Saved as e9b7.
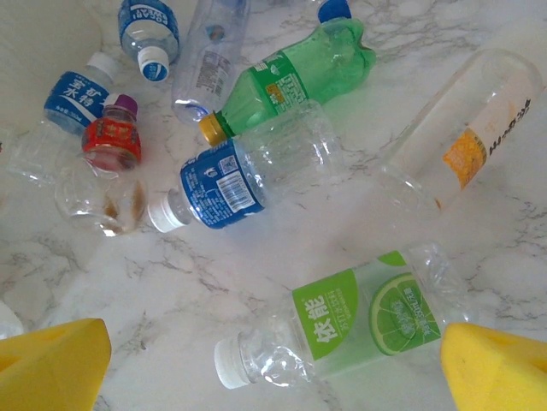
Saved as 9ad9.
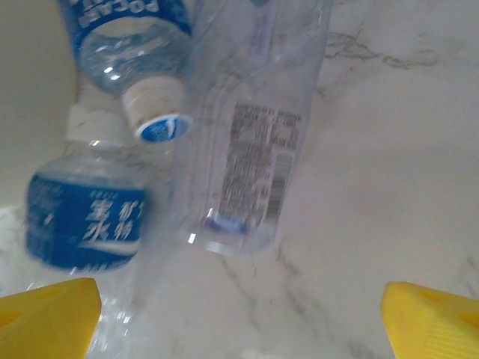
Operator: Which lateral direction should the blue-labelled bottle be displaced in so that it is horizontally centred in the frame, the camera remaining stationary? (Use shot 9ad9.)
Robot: right
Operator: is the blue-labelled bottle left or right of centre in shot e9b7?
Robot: left
